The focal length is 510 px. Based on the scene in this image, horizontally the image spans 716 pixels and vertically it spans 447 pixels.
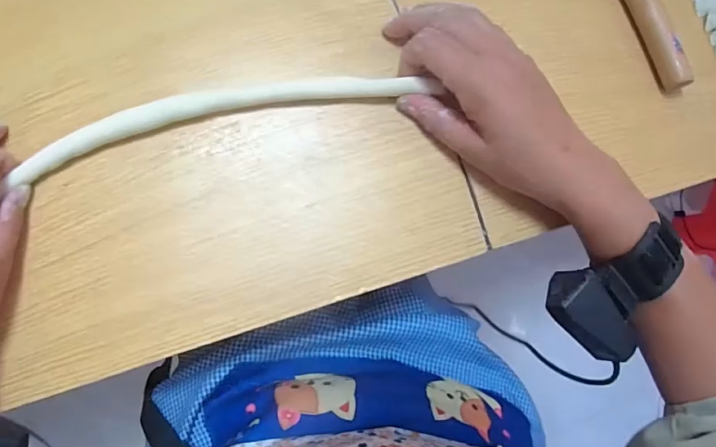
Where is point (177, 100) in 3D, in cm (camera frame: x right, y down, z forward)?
(-11.0, -8.1, 29.8)

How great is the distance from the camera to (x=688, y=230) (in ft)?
3.471

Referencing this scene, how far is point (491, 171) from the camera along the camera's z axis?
294 millimetres

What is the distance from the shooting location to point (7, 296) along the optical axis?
0.907 feet

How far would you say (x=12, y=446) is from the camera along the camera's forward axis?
9.38 inches

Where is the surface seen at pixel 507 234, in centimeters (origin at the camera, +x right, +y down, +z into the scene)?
(9.7, 0.5, 31.7)

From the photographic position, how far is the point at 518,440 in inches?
15.28

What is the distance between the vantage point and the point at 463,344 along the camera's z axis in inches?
18.67

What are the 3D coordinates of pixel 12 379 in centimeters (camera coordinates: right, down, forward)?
(-23.4, 9.8, 27.2)

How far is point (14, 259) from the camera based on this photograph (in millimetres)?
273

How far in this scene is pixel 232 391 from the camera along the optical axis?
1.264ft

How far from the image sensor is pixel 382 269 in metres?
0.306

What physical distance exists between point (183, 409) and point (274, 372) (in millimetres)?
82
